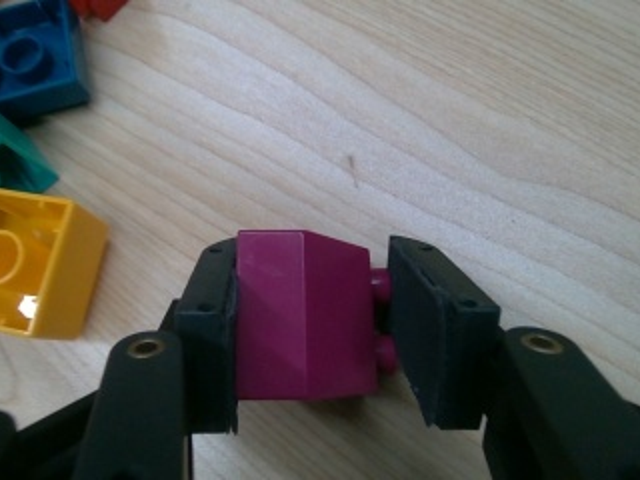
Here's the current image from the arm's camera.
The yellow hollow-bottomed square brick at (7,263) appears at a camera distance of 96mm.
Between the pale wood-grain tabletop at (499,131) and the small magenta plastic building brick at (303,313), the lens is nearest to the small magenta plastic building brick.
The point at (597,343) lies at roughly 113mm from the camera.
Straight-line distance, the point at (103,21) to the yellow hollow-bottomed square brick at (7,263): 87mm.
The distance of the point at (187,83) from the small magenta plastic building brick at (303,313) is about 90mm.
The camera sees the point at (103,21) at a depth of 135mm.
The point at (187,83) sits 130mm from the camera.
Looking through the camera, the point at (461,175) is about 123mm away.
